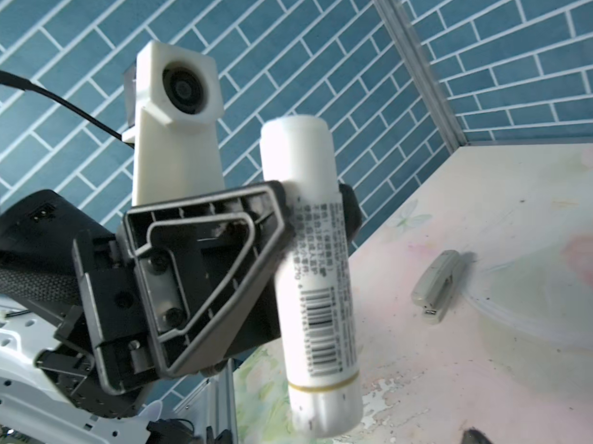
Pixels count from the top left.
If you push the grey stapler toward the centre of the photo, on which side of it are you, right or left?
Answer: right
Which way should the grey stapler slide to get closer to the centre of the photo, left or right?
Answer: left
